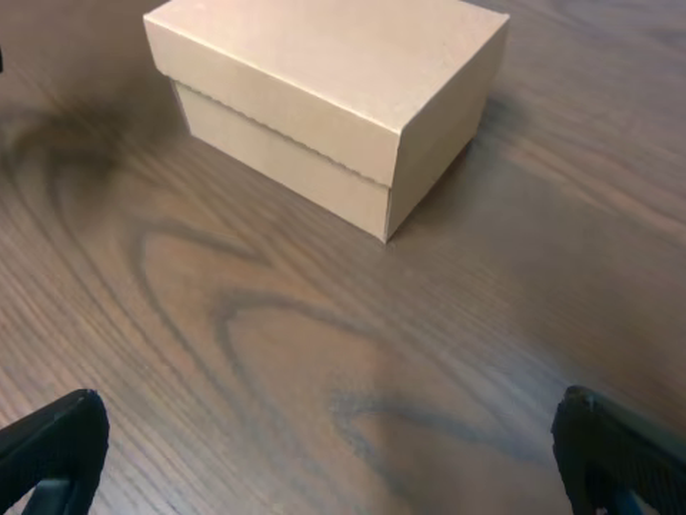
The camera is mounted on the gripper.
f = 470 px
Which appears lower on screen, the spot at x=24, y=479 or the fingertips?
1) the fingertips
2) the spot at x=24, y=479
2) the spot at x=24, y=479
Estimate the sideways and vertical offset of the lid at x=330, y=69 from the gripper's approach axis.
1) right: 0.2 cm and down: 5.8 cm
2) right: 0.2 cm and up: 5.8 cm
2) right: 0.2 cm and up: 5.8 cm
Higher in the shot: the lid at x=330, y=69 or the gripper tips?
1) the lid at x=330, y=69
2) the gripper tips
1) the lid at x=330, y=69
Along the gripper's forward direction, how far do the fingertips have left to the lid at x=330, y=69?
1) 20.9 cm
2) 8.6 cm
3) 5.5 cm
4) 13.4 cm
1) 20.9 cm
